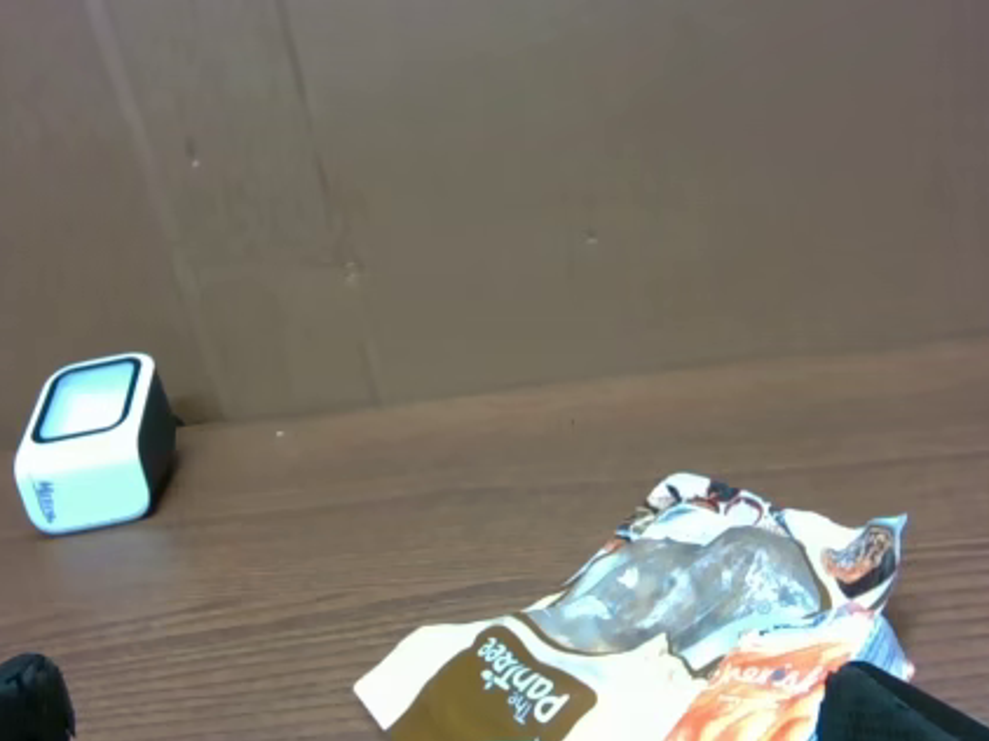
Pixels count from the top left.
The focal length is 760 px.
Is the white barcode scanner more than 0.05 meters in width?
Answer:
Yes
Can you tell me which is farther away, the packet @ (577,671) or the white barcode scanner?
Answer:
The white barcode scanner
